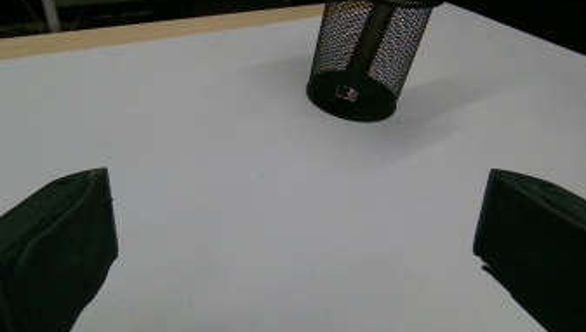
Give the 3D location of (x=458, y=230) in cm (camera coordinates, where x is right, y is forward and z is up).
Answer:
(10.4, 24.3, -4.1)

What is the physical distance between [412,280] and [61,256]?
182mm

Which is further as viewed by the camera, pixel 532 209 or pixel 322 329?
pixel 322 329

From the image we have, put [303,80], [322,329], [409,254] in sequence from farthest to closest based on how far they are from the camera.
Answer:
[303,80] > [409,254] > [322,329]

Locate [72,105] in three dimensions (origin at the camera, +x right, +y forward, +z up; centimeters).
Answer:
(-16.9, 28.0, 4.7)

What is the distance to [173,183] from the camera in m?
0.233

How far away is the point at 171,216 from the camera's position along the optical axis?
8.34 inches

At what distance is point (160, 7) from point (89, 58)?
89.8 cm

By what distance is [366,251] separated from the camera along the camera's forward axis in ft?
0.712

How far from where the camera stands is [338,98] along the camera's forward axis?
0.320 m

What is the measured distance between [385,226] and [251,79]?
0.644 feet

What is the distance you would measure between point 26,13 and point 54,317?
194.8 cm

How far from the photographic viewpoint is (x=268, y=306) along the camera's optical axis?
0.588 ft

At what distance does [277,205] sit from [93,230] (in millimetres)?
158

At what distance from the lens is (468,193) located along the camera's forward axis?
0.901 ft

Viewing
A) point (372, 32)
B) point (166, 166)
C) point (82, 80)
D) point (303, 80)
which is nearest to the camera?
point (166, 166)

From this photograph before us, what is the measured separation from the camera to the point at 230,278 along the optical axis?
187 millimetres

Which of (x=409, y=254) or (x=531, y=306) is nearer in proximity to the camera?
(x=531, y=306)

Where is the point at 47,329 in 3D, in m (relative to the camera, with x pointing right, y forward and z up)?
(-0.043, 0.062, -0.029)

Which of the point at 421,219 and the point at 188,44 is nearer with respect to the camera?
the point at 421,219

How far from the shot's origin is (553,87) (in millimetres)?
453

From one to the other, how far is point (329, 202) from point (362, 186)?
3.1cm

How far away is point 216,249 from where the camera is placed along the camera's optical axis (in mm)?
200
